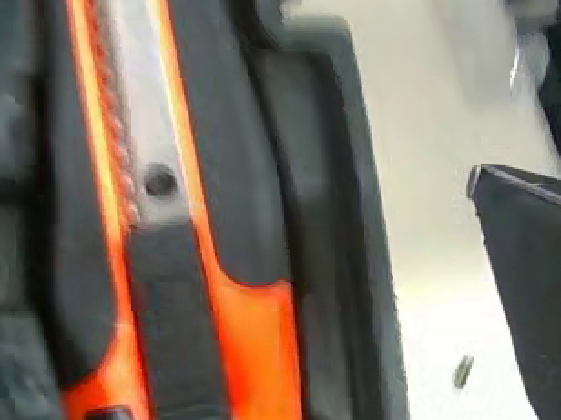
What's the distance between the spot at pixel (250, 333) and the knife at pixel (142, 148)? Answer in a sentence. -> Measured point to point, the spot at pixel (250, 333) and the knife at pixel (142, 148) are 3.3 cm apart.
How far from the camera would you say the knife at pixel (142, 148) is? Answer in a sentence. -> From the lens, the knife at pixel (142, 148) is about 11.2 cm away.
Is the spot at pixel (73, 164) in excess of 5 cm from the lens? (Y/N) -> Y
